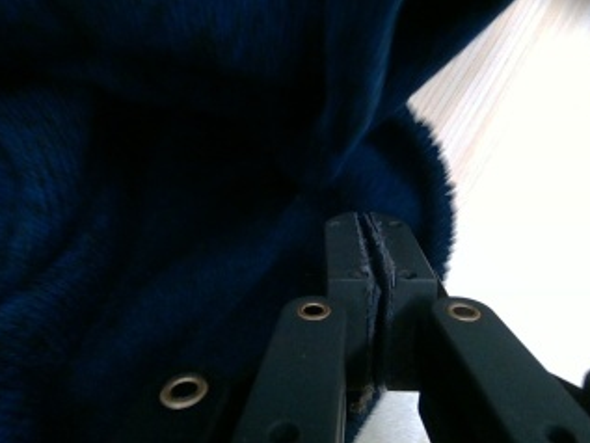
From the lens, point (302, 289) is about 108 mm away.
The distance between the lens and the cloth seen at (120, 229) is 117 mm.
Seen from the camera, point (350, 244) lies at a depth of 87 mm.
Measured from the camera, point (363, 315) is 75 mm away.
